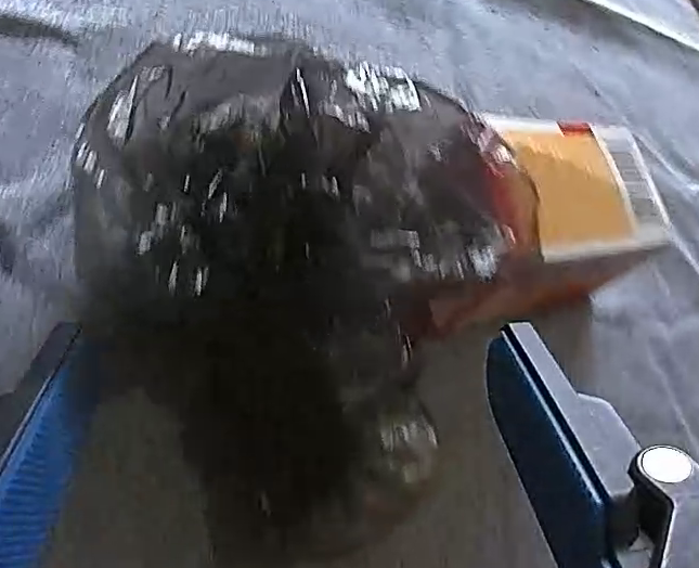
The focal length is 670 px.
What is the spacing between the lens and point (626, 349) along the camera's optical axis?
0.245 meters

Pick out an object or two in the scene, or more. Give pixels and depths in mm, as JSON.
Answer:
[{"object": "crumpled black plastic bag", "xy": [279, 197], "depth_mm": 134}, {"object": "orange cardboard box", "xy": [571, 218], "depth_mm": 188}]

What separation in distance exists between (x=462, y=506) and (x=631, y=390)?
0.089m

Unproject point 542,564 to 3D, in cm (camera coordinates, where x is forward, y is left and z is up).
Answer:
(19.8, -6.3, -9.3)

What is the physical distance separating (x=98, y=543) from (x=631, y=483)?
0.409 ft

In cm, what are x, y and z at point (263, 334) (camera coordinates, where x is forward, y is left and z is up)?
(14.8, 1.9, -1.1)

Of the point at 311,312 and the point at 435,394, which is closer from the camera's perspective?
the point at 311,312

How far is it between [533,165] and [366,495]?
0.337 feet

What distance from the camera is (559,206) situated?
7.36 inches

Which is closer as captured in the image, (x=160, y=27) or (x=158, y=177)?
(x=158, y=177)

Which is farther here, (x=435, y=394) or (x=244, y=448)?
(x=435, y=394)

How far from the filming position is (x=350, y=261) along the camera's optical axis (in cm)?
14.0

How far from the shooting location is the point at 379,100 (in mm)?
148

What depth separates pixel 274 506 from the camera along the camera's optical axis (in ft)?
0.498

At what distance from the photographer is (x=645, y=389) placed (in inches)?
9.53

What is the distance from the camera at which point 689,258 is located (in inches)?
11.14

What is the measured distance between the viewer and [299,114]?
137 mm

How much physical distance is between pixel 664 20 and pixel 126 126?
36.8cm
